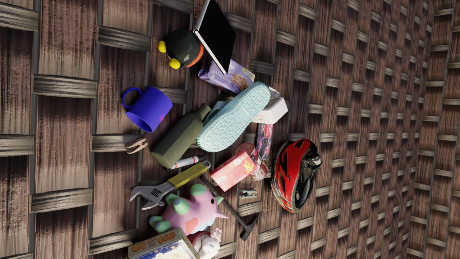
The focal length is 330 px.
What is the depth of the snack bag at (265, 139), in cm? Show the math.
Endpoints: (266, 123), (262, 159)
Real size ~ 12.8 cm
Size in pixels = sqrt((266 - 262)**2 + (159 - 123)**2) = 36 px
Distance from the camera = focal length * real size / size in pixels = 330 * 12.8 / 36 = 117.3 cm
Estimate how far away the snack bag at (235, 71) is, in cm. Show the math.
Endpoints: (203, 57), (253, 82)
Real size ~ 16.9 cm
Size in pixels = sqrt((253 - 203)**2 + (82 - 57)**2) = 56 px
Distance from the camera = focal length * real size / size in pixels = 330 * 16.9 / 56 = 99.6 cm
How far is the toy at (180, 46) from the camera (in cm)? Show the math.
Endpoints: (170, 33), (193, 65)
Real size ~ 10.3 cm
Size in pixels = sqrt((193 - 170)**2 + (65 - 33)**2) = 39 px
Distance from the camera = focal length * real size / size in pixels = 330 * 10.3 / 39 = 87.2 cm
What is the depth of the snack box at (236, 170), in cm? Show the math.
Endpoints: (215, 182), (250, 157)
Real size ~ 13.5 cm
Size in pixels = sqrt((250 - 215)**2 + (182 - 157)**2) = 43 px
Distance from the camera = focal length * real size / size in pixels = 330 * 13.5 / 43 = 103.6 cm
